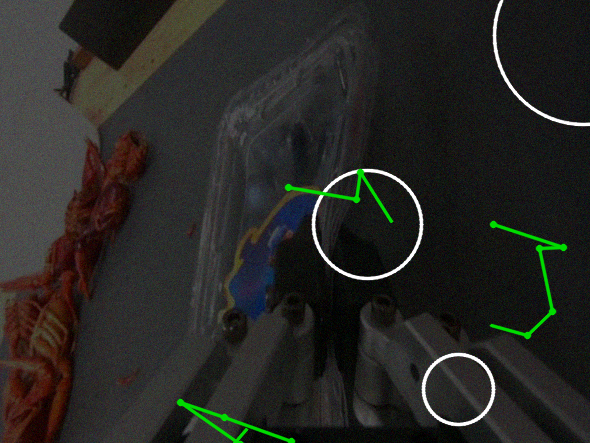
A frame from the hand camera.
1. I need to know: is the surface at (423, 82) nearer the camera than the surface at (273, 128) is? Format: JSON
{"estimate": true}
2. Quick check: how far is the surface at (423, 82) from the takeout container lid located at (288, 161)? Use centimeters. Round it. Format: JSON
{"estimate_cm": 8}
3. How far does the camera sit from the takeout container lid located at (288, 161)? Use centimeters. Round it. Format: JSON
{"estimate_cm": 16}
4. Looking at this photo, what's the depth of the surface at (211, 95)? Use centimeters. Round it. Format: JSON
{"estimate_cm": 27}
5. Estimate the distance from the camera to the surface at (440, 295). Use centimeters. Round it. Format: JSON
{"estimate_cm": 12}
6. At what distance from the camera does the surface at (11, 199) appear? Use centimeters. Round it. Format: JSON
{"estimate_cm": 31}
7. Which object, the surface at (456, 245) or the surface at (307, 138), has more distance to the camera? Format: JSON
{"estimate": "surface at (307, 138)"}
